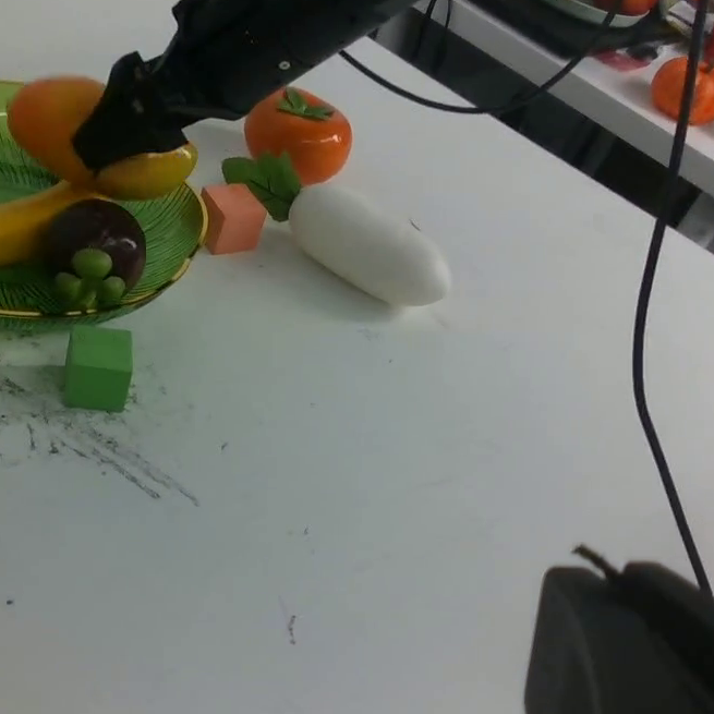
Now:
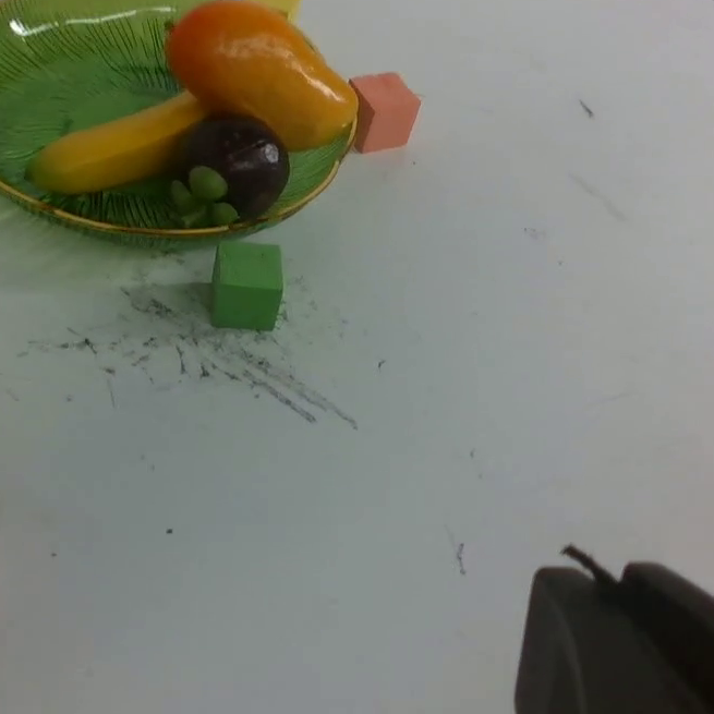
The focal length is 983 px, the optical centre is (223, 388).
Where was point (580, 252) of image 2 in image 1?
[407, 353]
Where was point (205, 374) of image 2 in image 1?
[54, 451]
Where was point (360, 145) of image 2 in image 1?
[211, 246]
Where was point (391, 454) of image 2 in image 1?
[231, 530]
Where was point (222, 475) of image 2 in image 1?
[67, 547]
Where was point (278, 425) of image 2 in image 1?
[124, 501]
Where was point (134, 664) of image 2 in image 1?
out of view
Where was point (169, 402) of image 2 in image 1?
[18, 477]
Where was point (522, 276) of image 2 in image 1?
[355, 372]
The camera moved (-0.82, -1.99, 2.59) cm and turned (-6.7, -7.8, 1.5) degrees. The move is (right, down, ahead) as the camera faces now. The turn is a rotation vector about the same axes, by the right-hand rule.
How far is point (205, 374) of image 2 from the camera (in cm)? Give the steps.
In image 1: (54, 451)
Lens distortion: small
With the camera's turn undone = (54, 451) rotated by (6.7, 7.8, -1.5) degrees = (190, 338)
Parallax in y = 338 - 374 = -36 px
Pixels from centre = 338 - 388 = -50 px
Depth = (focal length × move down - pixels from centre × move ahead) / parallax = (983 × (-1.99) - (-50) × 2.59) / (-36) = (-1956.17 - (-129.5)) / (-36) = -1826.67 / (-36) = 50.7 cm
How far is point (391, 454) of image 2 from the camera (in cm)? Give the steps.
In image 1: (231, 530)
Lens distortion: small
With the camera's turn undone = (231, 530) rotated by (6.7, 7.8, -1.5) degrees = (367, 413)
Parallax in y = 413 - 454 = -41 px
Pixels from centre = 413 - 388 = 25 px
Depth = (focal length × move down - pixels from centre × move ahead) / parallax = (983 × (-1.99) - 25 × 2.59) / (-41) = (-1956.17 - 64.75) / (-41) = -2020.92 / (-41) = 49.3 cm
